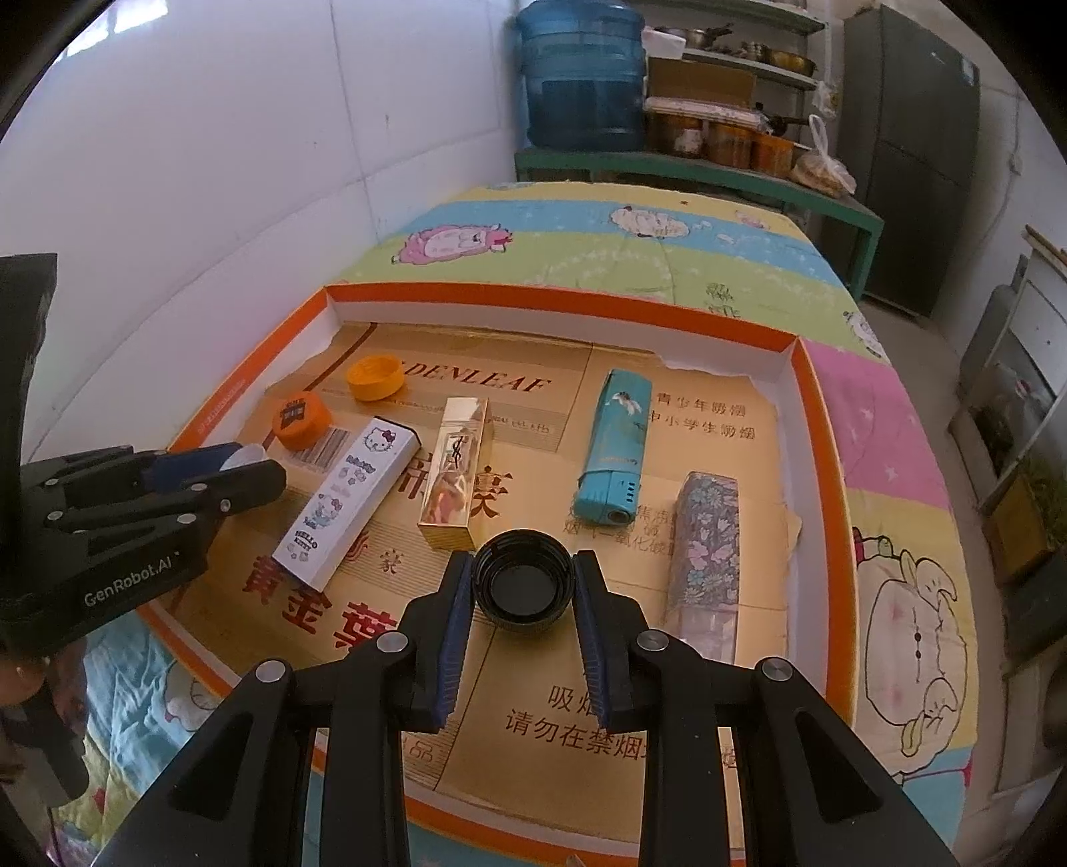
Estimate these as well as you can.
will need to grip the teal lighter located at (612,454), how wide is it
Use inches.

Roughly 0.8 inches.

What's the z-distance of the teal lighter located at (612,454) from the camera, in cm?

Roughly 15.4 centimetres.

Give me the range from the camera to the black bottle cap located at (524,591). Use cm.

Roughly 12.2 centimetres.

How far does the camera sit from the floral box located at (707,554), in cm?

Roughly 11.9 centimetres.

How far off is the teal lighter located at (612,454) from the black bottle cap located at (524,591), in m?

Roughly 0.062 metres.

